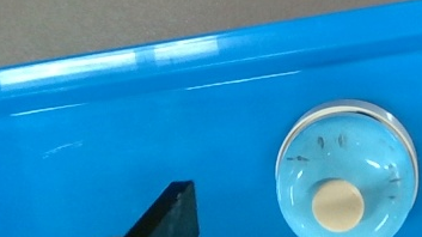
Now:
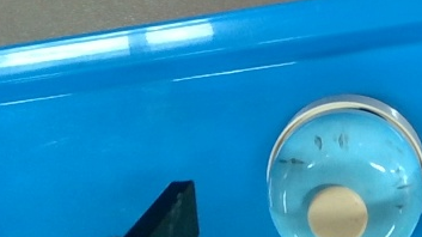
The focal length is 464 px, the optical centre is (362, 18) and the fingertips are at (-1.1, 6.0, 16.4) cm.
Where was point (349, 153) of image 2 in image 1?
[347, 151]
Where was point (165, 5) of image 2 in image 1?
[183, 21]
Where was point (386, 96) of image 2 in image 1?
[382, 100]
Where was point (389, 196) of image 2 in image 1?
[382, 189]
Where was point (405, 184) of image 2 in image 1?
[397, 178]
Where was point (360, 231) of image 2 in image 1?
[357, 219]
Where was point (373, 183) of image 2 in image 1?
[369, 177]
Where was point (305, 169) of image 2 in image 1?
[309, 165]
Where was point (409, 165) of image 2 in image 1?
[400, 161]
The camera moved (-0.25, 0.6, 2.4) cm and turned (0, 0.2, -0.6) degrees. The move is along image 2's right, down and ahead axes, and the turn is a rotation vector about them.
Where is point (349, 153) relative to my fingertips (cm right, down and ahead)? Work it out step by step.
Match in image 1: (347, 151)
Lens distortion: small
With the camera's turn undone = (347, 151) rotated by (0, -0.2, 0.6) degrees = (344, 151)
Disparity in x = 344 - 349 = -5 px, too small to triangulate
Depth by eye ≈ 16.4 cm
Right of the camera = (x - centre x) × depth / focal length = (349 - 362) × 16.4 / 464 = -0.5 cm
Down from the camera = (y - centre y) × depth / focal length = (153 - 18) × 16.4 / 464 = 4.8 cm
Offset = (right, down, depth) - fingertips = (-0.5, 4.8, 16.4) - (-1.1, 6.0, 16.4) = (0.6, -1.2, 0.0) cm
Would closing now pinch that exact spot? maybe
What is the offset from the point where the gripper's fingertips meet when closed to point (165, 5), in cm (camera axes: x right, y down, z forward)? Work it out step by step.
Match in image 1: (183, 21)
Lens distortion: small
With the camera's turn undone = (183, 21) rotated by (0, -0.2, 0.6) degrees = (181, 19)
Disparity in x = 181 - 165 = 16 px
Pixels from centre = 181 - 362 = -181 px
Depth = (focal length × move right - pixels from centre × move ahead) / disparity = (464 × (-0.25) - (-181) × 2.4) / 16 = (-116 - (-434.4)) / 16 = 318.4 / 16 = 19.9 cm
Right of the camera = (x - centre x) × depth / focal length = (165 - 362) × 19.9 / 464 = -8.4 cm
Down from the camera = (y - centre y) × depth / focal length = (5 - 18) × 19.9 / 464 = -0.6 cm
Offset = (right, down, depth) - fingertips = (-8.4, -0.6, 19.9) - (-1.1, 6.0, 16.4) = (-7.3, -6.6, 3.5) cm
Would closing now pinch that exact spot? no
